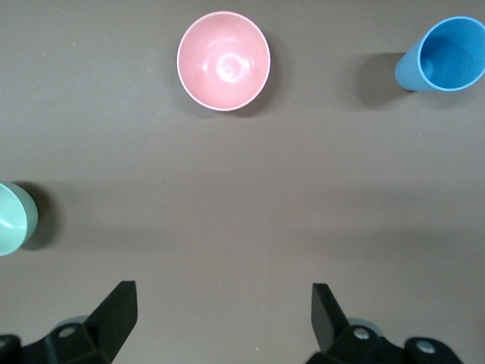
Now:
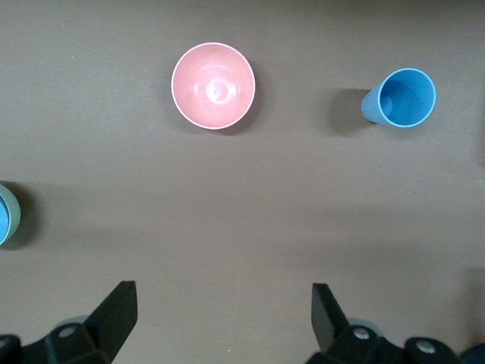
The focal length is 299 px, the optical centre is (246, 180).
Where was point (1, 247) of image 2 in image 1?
[21, 247]
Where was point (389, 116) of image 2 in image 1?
[431, 79]
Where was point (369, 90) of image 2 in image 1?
[404, 53]
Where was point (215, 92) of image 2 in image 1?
[227, 70]
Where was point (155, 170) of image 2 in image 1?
[168, 160]
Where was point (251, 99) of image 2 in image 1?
[266, 73]
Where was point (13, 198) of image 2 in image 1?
[29, 198]
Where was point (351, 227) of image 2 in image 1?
[388, 212]
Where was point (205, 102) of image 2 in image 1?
[216, 82]
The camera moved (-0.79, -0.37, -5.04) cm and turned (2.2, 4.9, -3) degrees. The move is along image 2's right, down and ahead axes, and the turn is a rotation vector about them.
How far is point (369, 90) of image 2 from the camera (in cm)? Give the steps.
Same point in image 1: (404, 53)
Lens distortion: small
Corrected for the turn = (404, 53) rotated by (-2.2, -4.9, 3) degrees = (376, 78)
Parallax in y = 78 - 90 = -12 px
Pixels from centre = 78 - 180 = -102 px
Depth = (focal length * move down - pixels from centre * move ahead) / parallax = (299 * (-0.37) - (-102) * (-5.04)) / (-12) = (-110.63 - 514.08) / (-12) = -624.71 / (-12) = 52.1 cm
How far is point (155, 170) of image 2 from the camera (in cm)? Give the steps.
Same point in image 1: (168, 160)
Lens distortion: small
Corrected for the turn = (168, 160) rotated by (-2.2, -4.9, 3) degrees = (141, 166)
Parallax in x = 141 - 155 = -14 px
Pixels from centre = 141 - 246 = -105 px
Depth = (focal length * move right - pixels from centre * move ahead) / parallax = (299 * (-0.79) - (-105) * (-5.04)) / (-14) = (-236.21 - 529.2) / (-14) = -765.41 / (-14) = 54.7 cm
